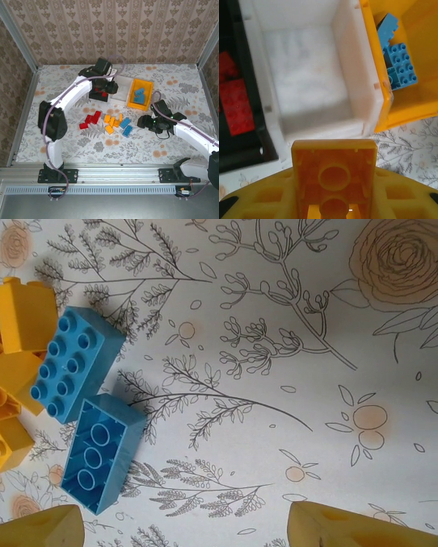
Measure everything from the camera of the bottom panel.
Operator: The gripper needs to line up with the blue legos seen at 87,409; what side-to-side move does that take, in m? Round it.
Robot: About 0.05 m left.
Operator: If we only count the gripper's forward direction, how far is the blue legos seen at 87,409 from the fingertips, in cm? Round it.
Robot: About 9 cm, forward only.
